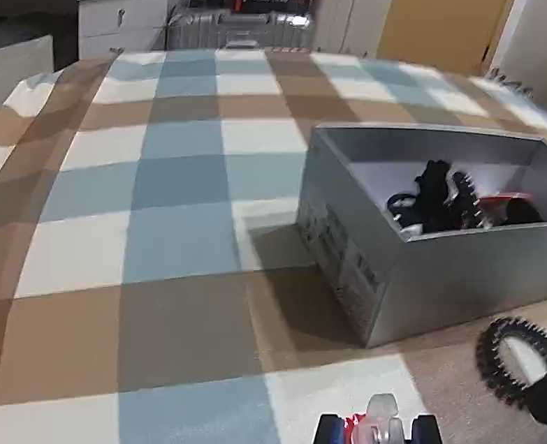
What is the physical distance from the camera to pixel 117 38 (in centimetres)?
143.3

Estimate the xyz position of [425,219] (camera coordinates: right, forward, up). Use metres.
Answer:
(0.077, 0.210, 0.003)

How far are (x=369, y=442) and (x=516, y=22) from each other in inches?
103.33

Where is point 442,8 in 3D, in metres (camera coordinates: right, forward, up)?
(0.796, 1.978, 1.194)

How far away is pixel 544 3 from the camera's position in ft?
5.900

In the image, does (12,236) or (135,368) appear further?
(12,236)

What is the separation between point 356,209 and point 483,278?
6.7cm

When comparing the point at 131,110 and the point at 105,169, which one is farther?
the point at 131,110

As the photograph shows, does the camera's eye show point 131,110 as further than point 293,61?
No

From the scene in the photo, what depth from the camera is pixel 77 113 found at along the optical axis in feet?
1.214

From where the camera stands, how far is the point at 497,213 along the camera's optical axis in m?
0.254

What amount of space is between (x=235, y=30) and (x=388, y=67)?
2.861 ft

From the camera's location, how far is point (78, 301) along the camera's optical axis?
19.7cm

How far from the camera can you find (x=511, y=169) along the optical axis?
0.276m

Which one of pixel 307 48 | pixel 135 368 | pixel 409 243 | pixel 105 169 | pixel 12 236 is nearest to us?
pixel 409 243

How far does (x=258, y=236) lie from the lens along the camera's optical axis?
24.2cm

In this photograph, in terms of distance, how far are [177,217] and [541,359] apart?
218 millimetres

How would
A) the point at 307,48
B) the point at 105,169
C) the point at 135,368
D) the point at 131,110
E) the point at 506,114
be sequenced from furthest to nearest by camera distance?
the point at 307,48 → the point at 506,114 → the point at 131,110 → the point at 105,169 → the point at 135,368

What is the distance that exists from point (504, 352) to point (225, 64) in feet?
1.445

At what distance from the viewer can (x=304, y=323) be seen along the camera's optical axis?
0.636 ft

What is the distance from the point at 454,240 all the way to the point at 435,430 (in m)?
0.082

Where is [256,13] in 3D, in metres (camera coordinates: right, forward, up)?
(-0.089, 1.281, 0.677)

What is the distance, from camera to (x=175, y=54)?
523 millimetres
